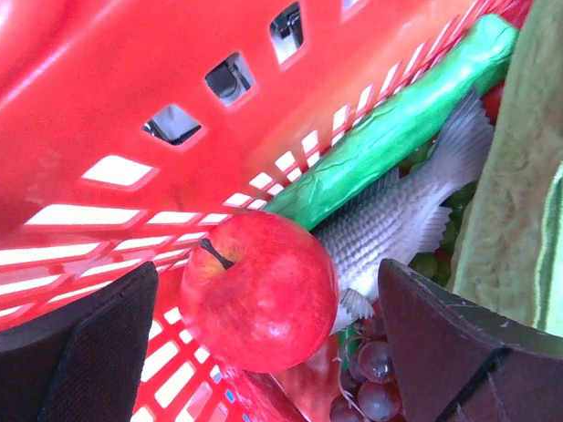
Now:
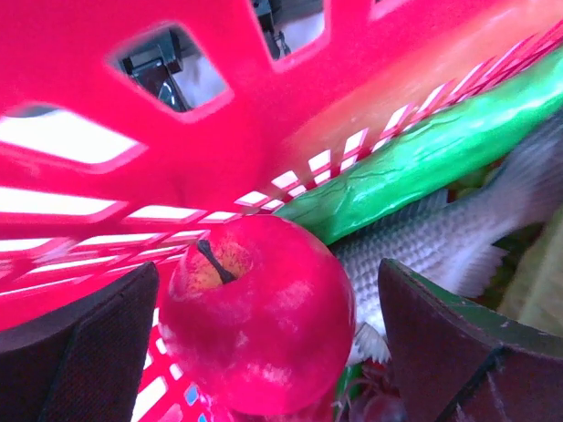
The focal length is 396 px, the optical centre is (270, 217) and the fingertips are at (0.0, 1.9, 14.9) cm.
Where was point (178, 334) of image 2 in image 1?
[195, 317]
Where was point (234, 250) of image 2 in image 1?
[231, 243]
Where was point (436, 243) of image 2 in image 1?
[395, 213]
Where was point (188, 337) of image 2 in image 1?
[203, 320]
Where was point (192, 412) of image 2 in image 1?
[219, 388]
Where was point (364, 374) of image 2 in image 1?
[357, 332]
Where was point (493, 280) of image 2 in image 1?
[445, 234]
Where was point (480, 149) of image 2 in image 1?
[416, 130]
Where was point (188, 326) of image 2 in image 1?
[202, 310]
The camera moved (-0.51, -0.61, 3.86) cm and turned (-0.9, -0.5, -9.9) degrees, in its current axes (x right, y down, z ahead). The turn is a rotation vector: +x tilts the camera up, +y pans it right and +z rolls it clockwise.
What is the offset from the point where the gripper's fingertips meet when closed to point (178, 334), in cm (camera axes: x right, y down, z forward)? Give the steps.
Match in image 1: (195, 317)
Lens distortion: small
Corrected for the turn = (195, 317) rotated by (0.9, 0.5, 9.9) degrees = (183, 296)
Shift in y = 296 − 334 = -38 px
Pixels from centre = 296 − 217 = 79 px
Depth = (focal length × move down − pixels from centre × move ahead) ÷ shift = (396 × (-0.61) − 79 × 3.86) ÷ (-38) = (-241.56 − 304.94) ÷ (-38) = -546.5 ÷ (-38) = 14.4 cm
Right of the camera = (x − centre x) × depth ÷ focal length = (178 − 270) × 14.4 ÷ 396 = -3.3 cm
Down from the camera = (y − centre y) × depth ÷ focal length = (334 − 217) × 14.4 ÷ 396 = 4.3 cm
From the fingertips = (right, down, depth) − fingertips = (-3.3, 4.3, 14.4) − (0.0, 1.9, 14.9) = (-3.3, 2.4, -0.5) cm
Would closing now pinch that exact spot? maybe
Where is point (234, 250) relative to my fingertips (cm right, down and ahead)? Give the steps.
Match in image 1: (231, 243)
Lens distortion: small
Corrected for the turn = (231, 243) rotated by (0.9, 0.5, 9.9) degrees = (231, 230)
Shift in y = 230 − 250 = -20 px
Pixels from centre = 230 − 217 = 13 px
Depth = (focal length × move down − pixels from centre × move ahead) ÷ shift = (396 × (-0.61) − 13 × 3.86) ÷ (-20) = (-241.56 − 50.18) ÷ (-20) = -291.74 ÷ (-20) = 14.6 cm
Right of the camera = (x − centre x) × depth ÷ focal length = (234 − 270) × 14.6 ÷ 396 = -1.3 cm
Down from the camera = (y − centre y) × depth ÷ focal length = (250 − 217) × 14.6 ÷ 396 = 1.2 cm
From the fingertips = (right, down, depth) − fingertips = (-1.3, 1.2, 14.6) − (0.0, 1.9, 14.9) = (-1.3, -0.7, -0.3) cm
Would closing now pinch that exact spot? yes
